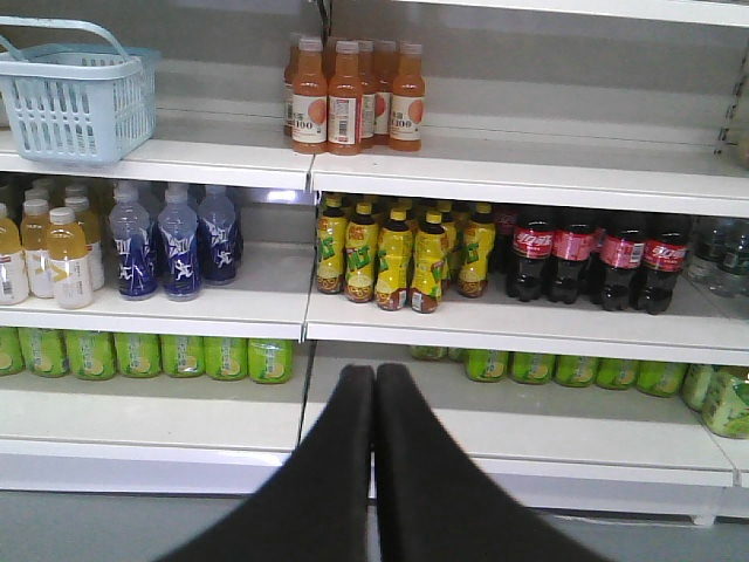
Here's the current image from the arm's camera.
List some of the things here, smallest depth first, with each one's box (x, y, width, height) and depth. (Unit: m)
- light blue basket: [0, 16, 159, 149]; 0.861 m
- orange juice bottle: [293, 36, 35, 117]; 1.022 m
- orange juice bottle: [328, 41, 35, 115]; 1.030 m
- orange juice bottle: [358, 40, 19, 109]; 1.081 m
- orange juice bottle: [389, 42, 37, 109]; 1.097 m
- orange juice bottle: [373, 40, 25, 105]; 1.124 m
- dark soda bottle: [631, 214, 61, 101]; 1.153 m
- dark soda bottle: [506, 206, 49, 96]; 1.164 m
- dark soda bottle: [547, 207, 49, 97]; 1.165 m
- green can: [19, 328, 50, 49]; 1.258 m
- green can: [115, 333, 47, 45]; 1.281 m
- green can: [248, 338, 47, 46]; 1.292 m
- green can: [160, 335, 45, 43]; 1.298 m
- green can: [204, 337, 44, 44]; 1.299 m
- green can: [637, 361, 51, 36]; 1.340 m
- green can: [596, 358, 43, 32]; 1.347 m
- green can: [555, 355, 44, 33]; 1.350 m
- green can: [465, 349, 44, 33]; 1.353 m
- green can: [510, 352, 46, 32]; 1.355 m

